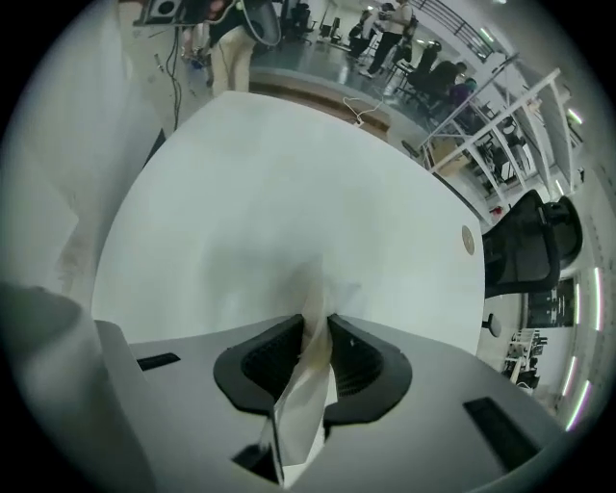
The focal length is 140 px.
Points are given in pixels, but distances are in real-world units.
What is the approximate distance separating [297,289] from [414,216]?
0.176 meters

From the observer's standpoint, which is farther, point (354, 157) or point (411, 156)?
point (411, 156)

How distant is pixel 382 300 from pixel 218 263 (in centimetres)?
15.7

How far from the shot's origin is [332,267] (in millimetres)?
131

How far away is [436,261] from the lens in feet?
0.548

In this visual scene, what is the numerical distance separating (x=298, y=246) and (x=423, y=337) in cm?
18.0

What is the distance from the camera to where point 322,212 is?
0.142 metres

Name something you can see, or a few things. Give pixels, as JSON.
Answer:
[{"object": "tissue", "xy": [311, 385]}]

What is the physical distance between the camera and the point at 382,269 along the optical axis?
5.63 inches

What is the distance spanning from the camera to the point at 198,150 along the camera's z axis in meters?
0.126

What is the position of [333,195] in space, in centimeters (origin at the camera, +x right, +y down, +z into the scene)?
(2.0, -5.2, 14.9)

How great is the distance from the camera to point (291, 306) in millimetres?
114

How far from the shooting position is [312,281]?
125 millimetres

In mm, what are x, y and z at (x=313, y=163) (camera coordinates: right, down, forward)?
(-2, -94, 154)

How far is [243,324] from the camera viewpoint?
0.111 meters

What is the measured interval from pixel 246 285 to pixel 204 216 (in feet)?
0.247

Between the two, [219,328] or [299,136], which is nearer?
[219,328]

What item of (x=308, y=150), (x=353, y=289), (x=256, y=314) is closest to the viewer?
(x=256, y=314)
